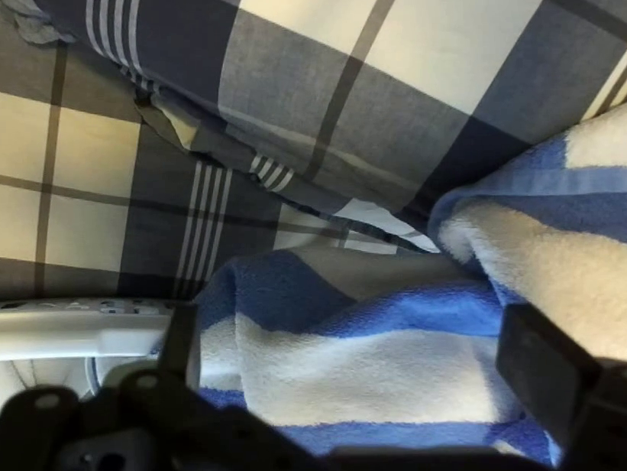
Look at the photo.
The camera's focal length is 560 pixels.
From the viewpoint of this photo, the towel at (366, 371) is 14 in away.
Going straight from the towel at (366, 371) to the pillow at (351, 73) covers 7 in.
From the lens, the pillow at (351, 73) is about 14 in away.
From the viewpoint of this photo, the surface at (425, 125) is 14 in away.
